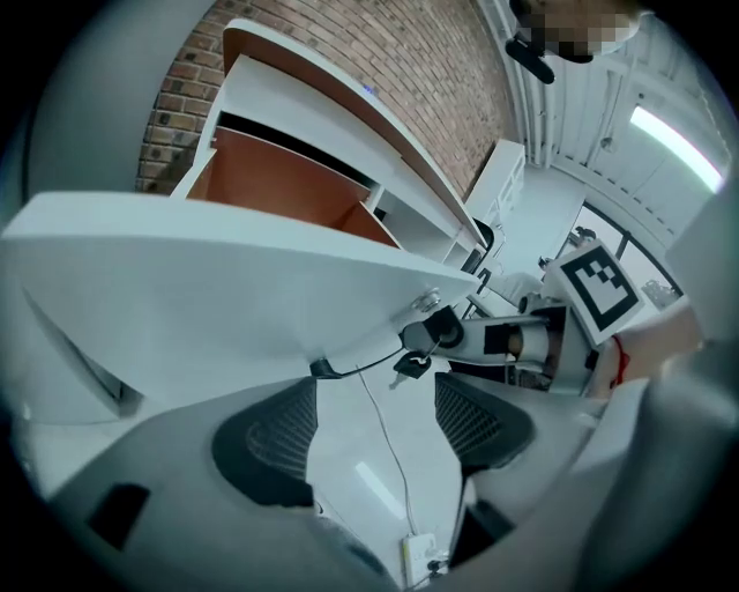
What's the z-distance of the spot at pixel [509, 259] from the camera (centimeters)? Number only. 218.8
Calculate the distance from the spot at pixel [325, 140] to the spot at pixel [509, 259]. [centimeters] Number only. 288.5
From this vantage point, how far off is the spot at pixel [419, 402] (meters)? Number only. 0.713
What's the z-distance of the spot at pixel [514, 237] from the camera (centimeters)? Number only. 212.9
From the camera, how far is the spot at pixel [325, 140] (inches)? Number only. 7.9
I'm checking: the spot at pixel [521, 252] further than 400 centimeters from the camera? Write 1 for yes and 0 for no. 0
